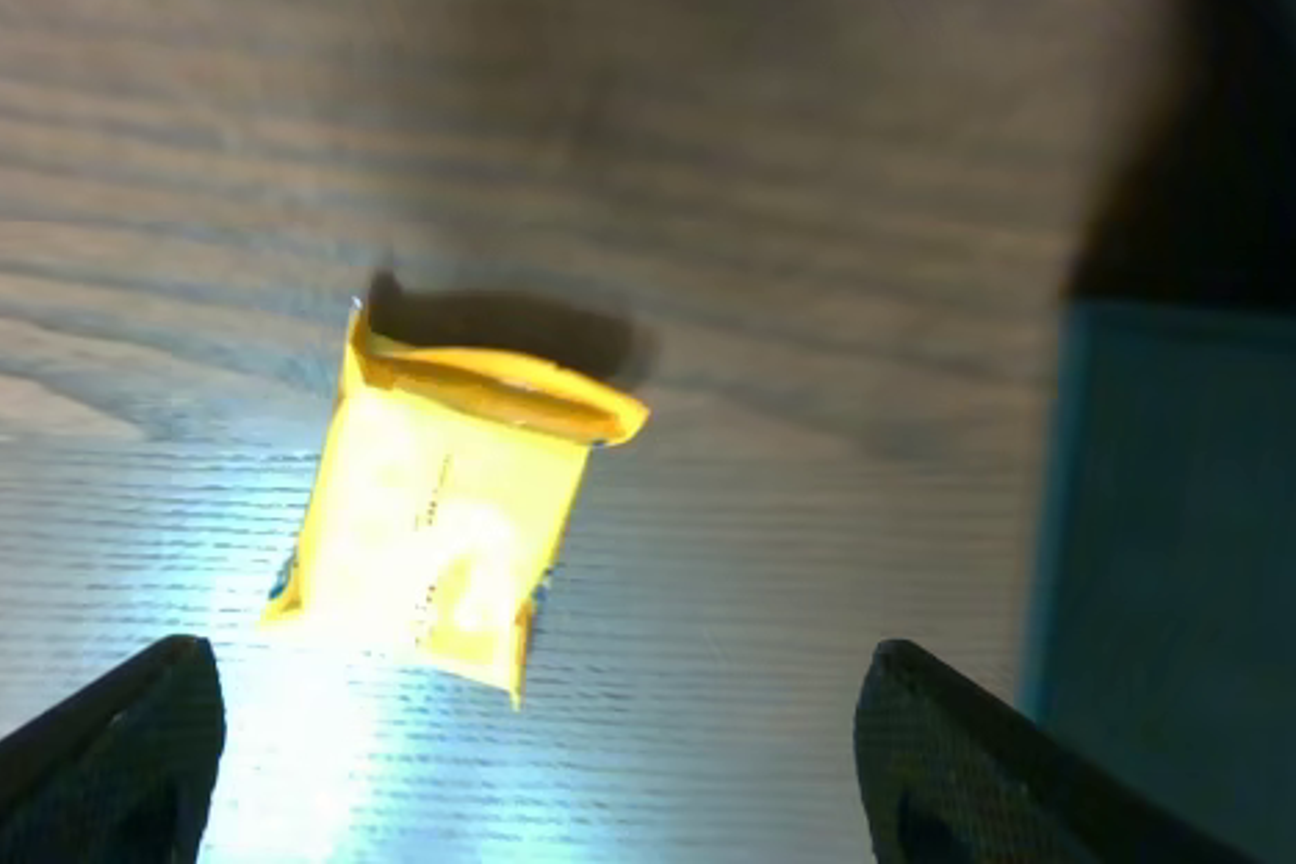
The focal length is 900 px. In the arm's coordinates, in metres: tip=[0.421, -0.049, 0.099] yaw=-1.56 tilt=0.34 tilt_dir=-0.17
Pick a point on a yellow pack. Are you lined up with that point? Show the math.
Yellow pack: at (466, 425)
Spot straight below the gripper: (503, 487)
Error right in the picture: about -0.007 m
Error up in the picture: about 0.012 m
Picture right, in the arm's axes = (cos(yaw), sin(yaw)) = (cos(-1.56), sin(-1.56)) = (0.011, -1.000)
Picture up, in the arm's axes = (-sin(yaw), cos(yaw)) = (1.000, 0.011)
Move = error right * picture right + error up * picture up = -0.007 * (0.011, -1.000) + 0.012 * (1.000, 0.011) = (0.012, 0.007) m
New position = tip + move = (0.421, -0.049) + (0.012, 0.007) = (0.433, -0.042) m
Distance to move = sqrt(0.012^2 + 0.007^2) = 0.014 m
Lined up (within 0.02 m)? 0.014 < 0.02, so yes
